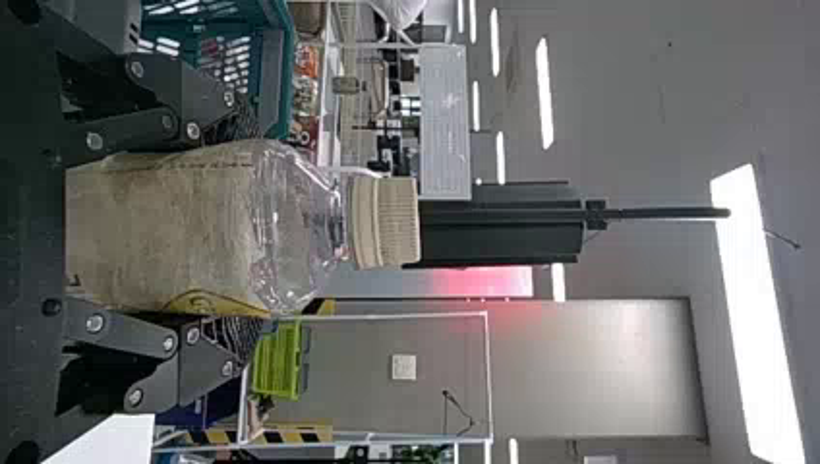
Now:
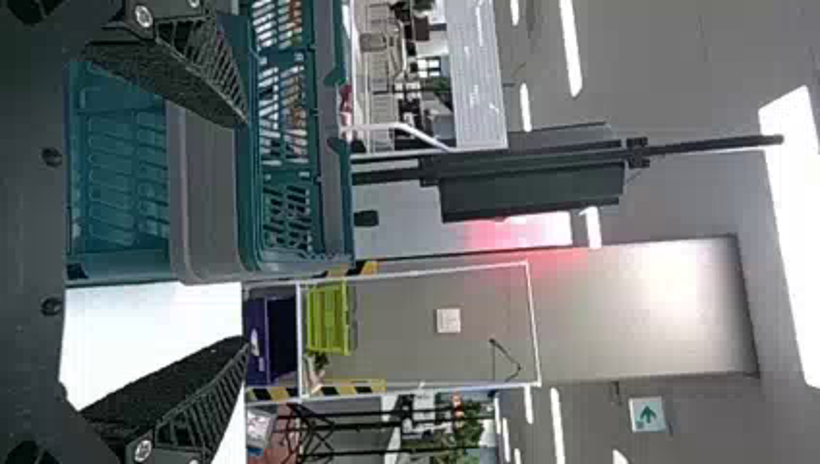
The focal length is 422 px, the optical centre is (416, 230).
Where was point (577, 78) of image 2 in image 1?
[549, 132]
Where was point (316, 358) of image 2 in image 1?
[260, 401]
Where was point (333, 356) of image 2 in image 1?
[279, 400]
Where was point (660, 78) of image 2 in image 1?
[624, 141]
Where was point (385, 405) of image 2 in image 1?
[338, 453]
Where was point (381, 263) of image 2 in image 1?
[343, 303]
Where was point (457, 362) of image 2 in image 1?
[410, 412]
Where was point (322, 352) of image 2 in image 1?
[267, 395]
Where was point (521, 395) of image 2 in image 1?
[481, 450]
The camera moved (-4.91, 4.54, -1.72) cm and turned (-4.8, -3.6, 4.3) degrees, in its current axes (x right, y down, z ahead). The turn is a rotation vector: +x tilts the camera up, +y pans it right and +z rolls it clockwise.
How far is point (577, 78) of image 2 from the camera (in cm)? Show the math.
Same point in image 1: (549, 132)
Lens distortion: small
Corrected for the turn = (549, 132) rotated by (4.8, 3.6, -4.3) degrees = (573, 80)
Disparity in x = 573 − 577 = -4 px, too small to triangulate
Estimated depth ≈ 424.2 cm
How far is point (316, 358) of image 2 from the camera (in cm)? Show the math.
Same point in image 1: (260, 401)
Lens distortion: small
Corrected for the turn = (260, 401) rotated by (4.8, 3.6, -4.3) degrees = (305, 368)
Disparity in x = 305 − 316 = -11 px
Pixels from centre = 305 − 416 = -111 px
Depth = (focal length × move right − pixels from centre × move ahead) ÷ disparity = (422 × (-4.91) − (-111) × (-1.72)) ÷ (-11) = (-2072.02 − 190.92) ÷ (-11) = -2262.94 ÷ (-11) = 205.7 cm
